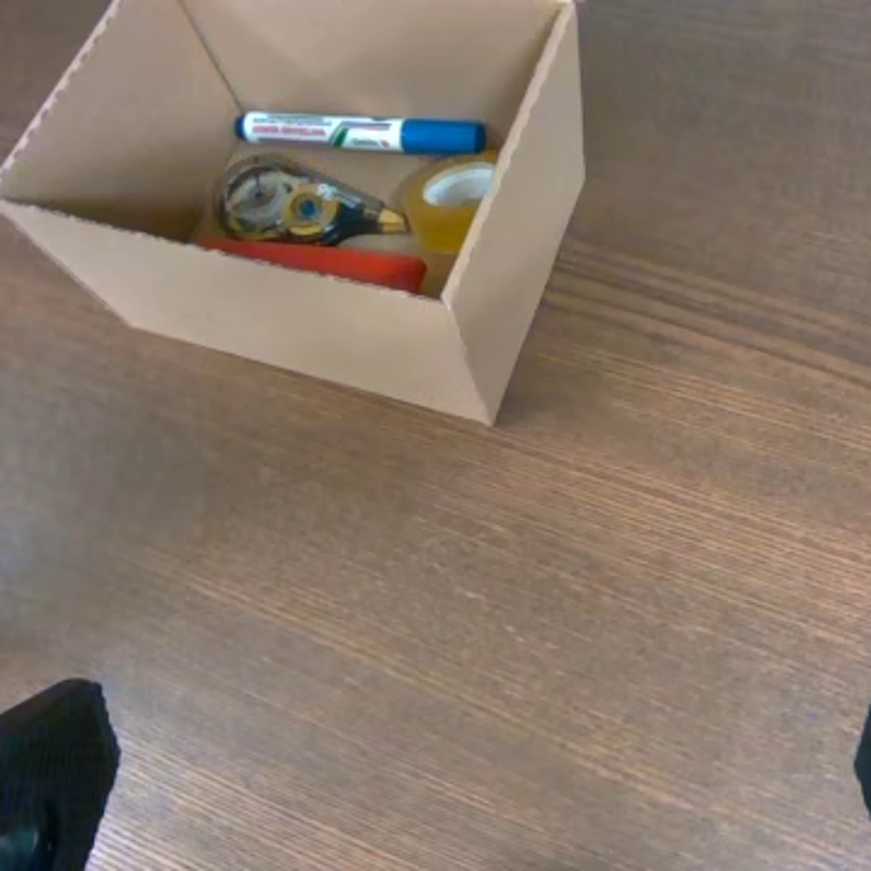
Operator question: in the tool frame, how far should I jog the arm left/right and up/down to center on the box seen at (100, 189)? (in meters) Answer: The alignment correction needed for the box seen at (100, 189) in the gripper's own frame is 0.169 meters to the left and 0.027 meters up.
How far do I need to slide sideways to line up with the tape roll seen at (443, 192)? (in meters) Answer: That's 0.023 meters to the left.
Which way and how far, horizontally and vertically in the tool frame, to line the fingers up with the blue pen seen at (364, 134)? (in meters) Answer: Shift 0.062 meters to the left and 0.046 meters up.
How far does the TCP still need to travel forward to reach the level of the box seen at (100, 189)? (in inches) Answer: Roughly 10.9 inches.
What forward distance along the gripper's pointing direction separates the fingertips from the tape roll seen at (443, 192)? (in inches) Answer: I'd say 11.9 inches.
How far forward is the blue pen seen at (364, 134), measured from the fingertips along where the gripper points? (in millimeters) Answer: Still 326 millimeters.
